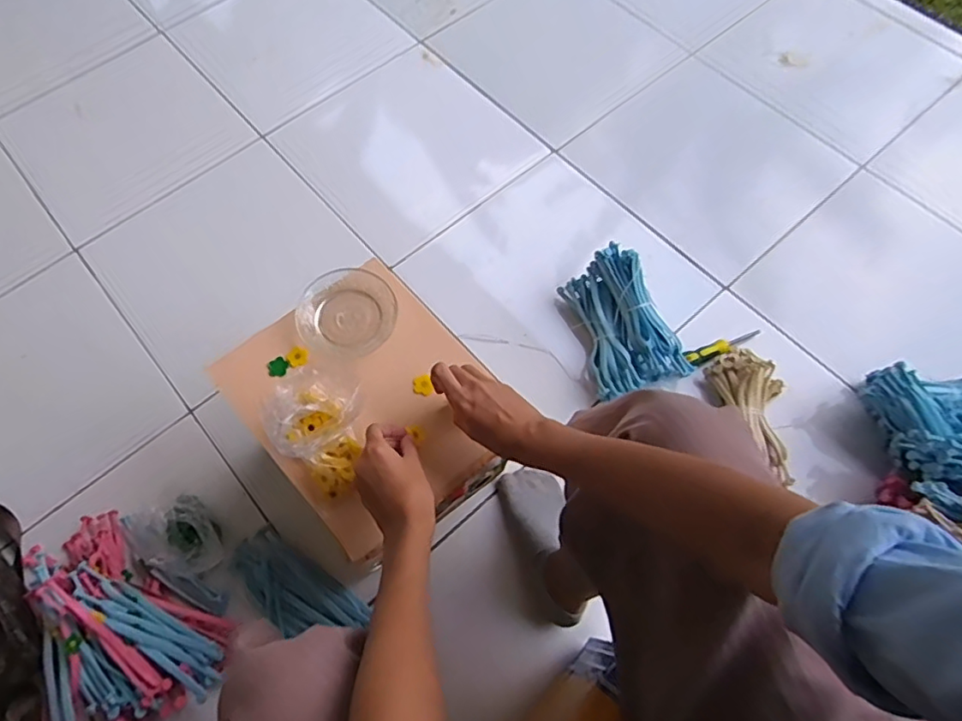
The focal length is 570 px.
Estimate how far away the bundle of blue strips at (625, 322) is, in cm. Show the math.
Edges: (597, 250), (648, 386)
Actual size ≈ 22.0 cm
Size in the image = √((648 − 597)² + (386 − 250)²) = 145 px
Distance = focal length × actual size / size in the image = 570 × 22.0 / 145 = 86.5 cm
